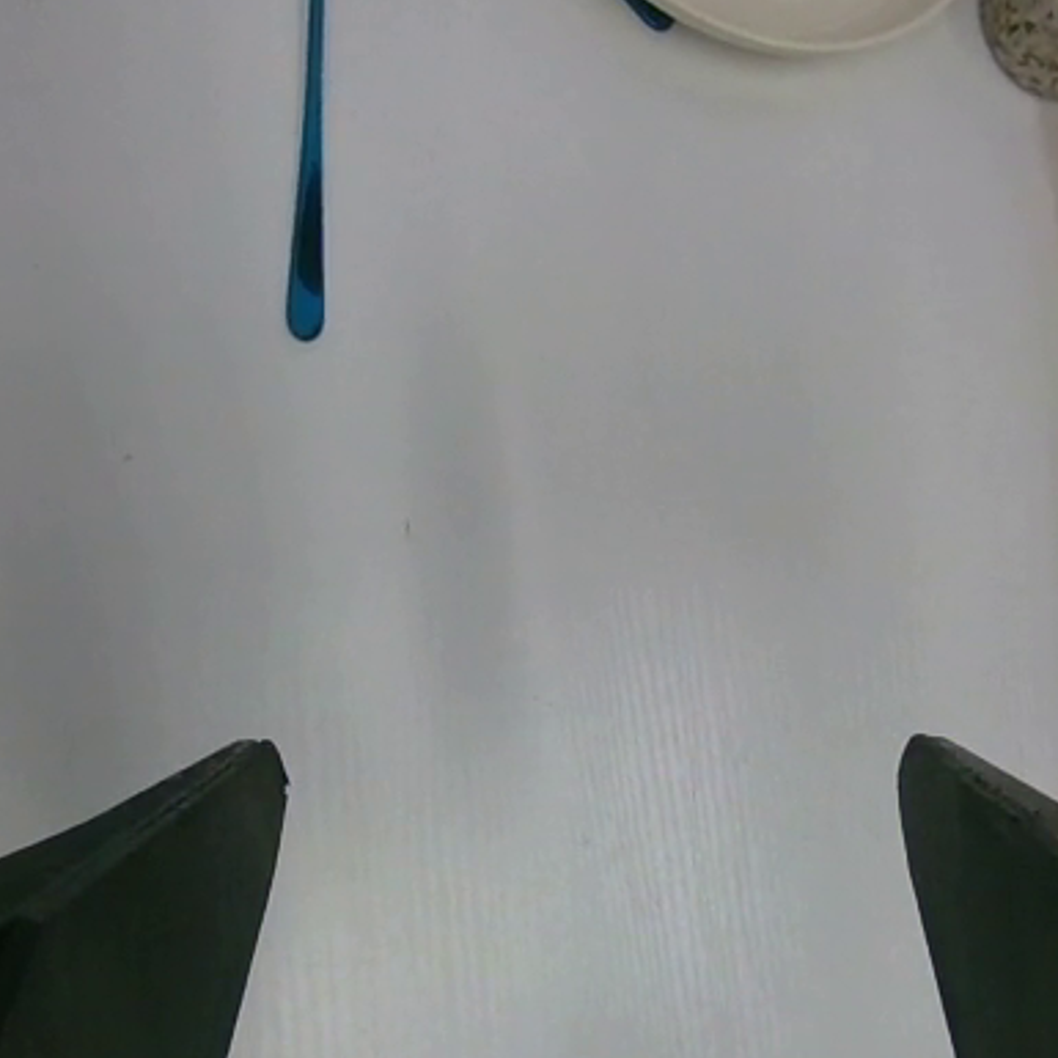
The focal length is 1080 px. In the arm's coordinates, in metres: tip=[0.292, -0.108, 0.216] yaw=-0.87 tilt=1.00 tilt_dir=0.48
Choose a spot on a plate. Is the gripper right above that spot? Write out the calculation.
Plate: pixel (781, 9)
Going straight down, the gripper lands at: (390, 744)
Offset right in the picture ≈ 0.135 m
Offset up in the picture ≈ 0.266 m
Picture right, in the arm's axes = (cos(yaw), sin(yaw)) = (cos(-0.87), sin(-0.87)) = (0.645, -0.764)
Picture up, in the arm's axes = (-sin(yaw), cos(yaw)) = (0.764, 0.645)
Move = offset right × picture right + offset up × picture up = 0.135 × (0.645, -0.764) + 0.266 × (0.764, 0.645) = (0.290, 0.068) m
Target = tip + move = (0.292, -0.108) + (0.290, 0.068) = (0.582, -0.040) m
Length of the move = √(0.290² + 0.068²) = 0.298 m
Lined up (within 0.02 m)? 0.298 ≥ 0.02, so no
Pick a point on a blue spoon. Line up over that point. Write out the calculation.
Blue spoon: pixel (306, 298)
Going straight down, the gripper lands at: (390, 744)
Offset right in the picture ≈ -0.030 m
Offset up in the picture ≈ 0.139 m
Picture right, in the arm's axes = (cos(yaw), sin(yaw)) = (cos(-0.87), sin(-0.87)) = (0.645, -0.764)
Picture up, in the arm's axes = (-sin(yaw), cos(yaw)) = (0.764, 0.645)
Move = offset right × picture right + offset up × picture up = -0.030 × (0.645, -0.764) + 0.139 × (0.764, 0.645) = (0.087, 0.113) m
Target = tip + move = (0.292, -0.108) + (0.087, 0.113) = (0.379, 0.005) m
Length of the move = √(0.087² + 0.113²) = 0.143 m
Lined up already (within 0.02 m)? 0.143 ≥ 0.02, so no
